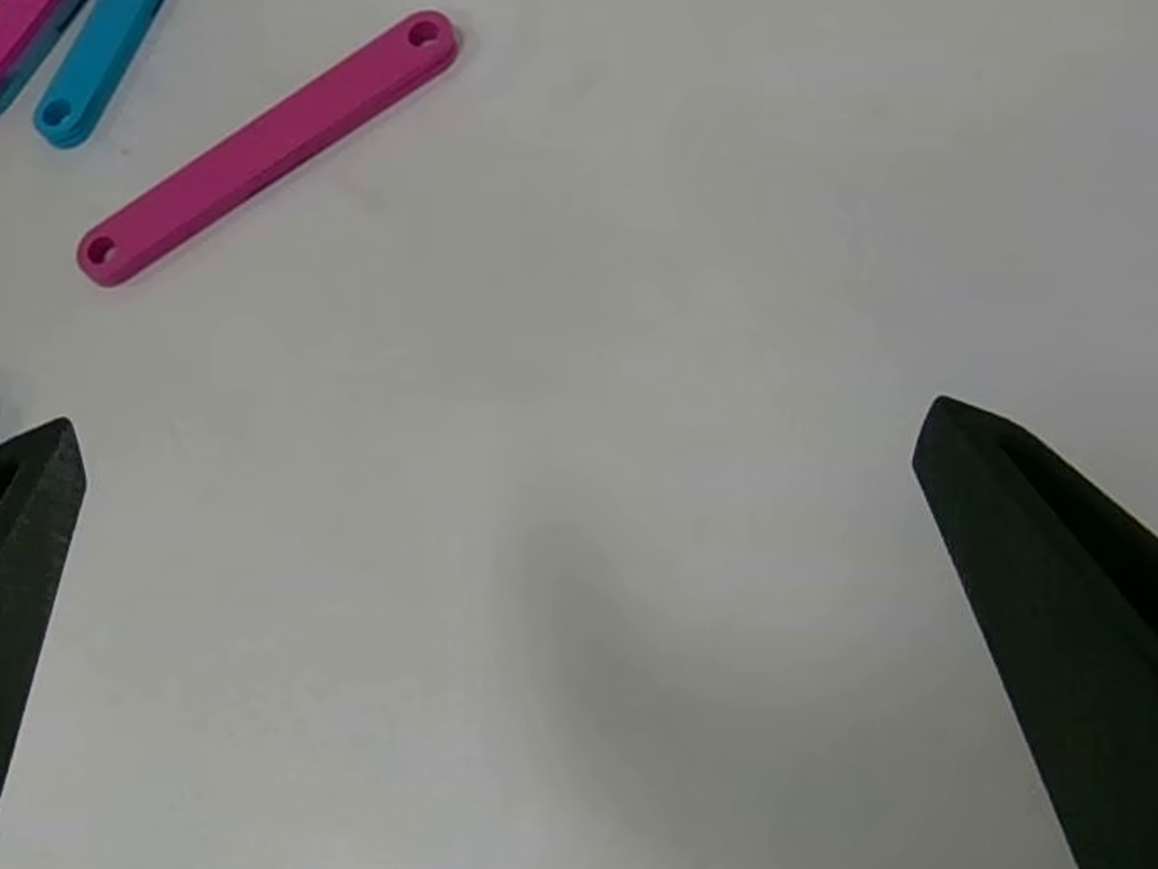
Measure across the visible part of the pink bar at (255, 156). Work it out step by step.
Actual span ≈ 12.8 cm
Edges: (83, 272), (452, 25)
Apparent span = √((452 - 83)² + (272 - 25)²) = 444 px
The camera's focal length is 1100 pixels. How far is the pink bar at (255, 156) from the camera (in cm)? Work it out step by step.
Depth = focal length × actual span / apparent span = 1100 × 12.8 / 444 = 31.7 cm
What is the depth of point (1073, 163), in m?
0.265
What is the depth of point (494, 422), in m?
0.278
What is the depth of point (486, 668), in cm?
25.8
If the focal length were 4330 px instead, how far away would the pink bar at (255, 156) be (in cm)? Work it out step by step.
Depth = focal length × actual span / apparent span = 4330 × 12.8 / 444 = 124.8 cm
